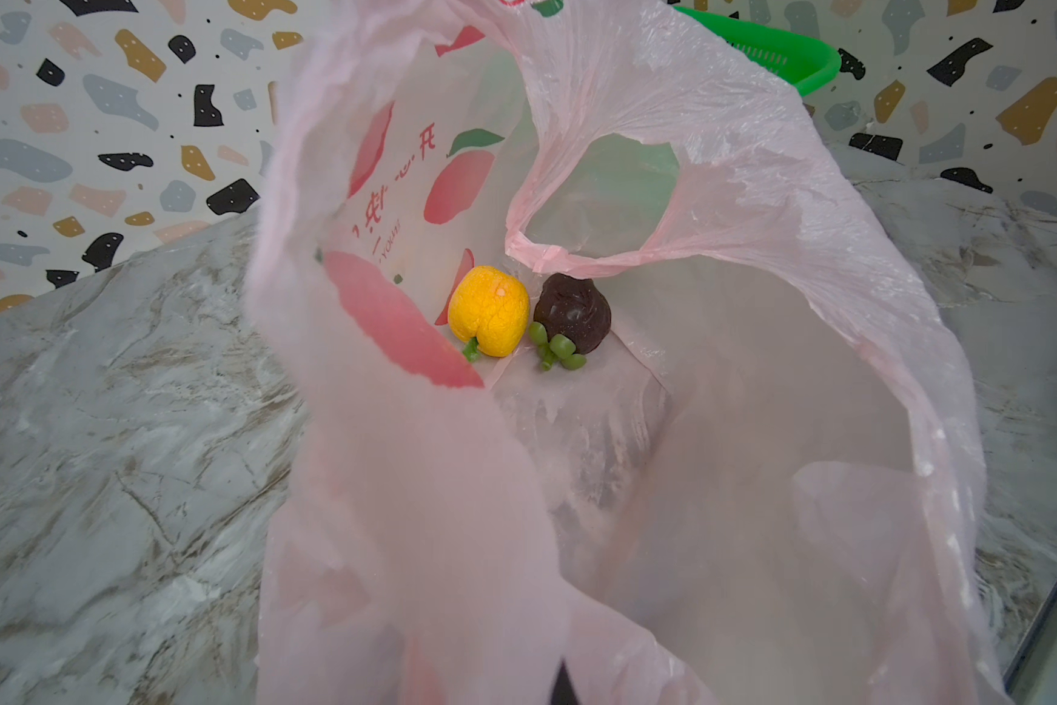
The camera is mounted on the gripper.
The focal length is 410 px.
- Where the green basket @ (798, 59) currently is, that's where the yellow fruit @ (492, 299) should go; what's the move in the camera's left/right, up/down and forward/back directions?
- 31 centimetres right, 25 centimetres up, 13 centimetres forward
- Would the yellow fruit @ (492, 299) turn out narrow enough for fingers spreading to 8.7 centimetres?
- yes
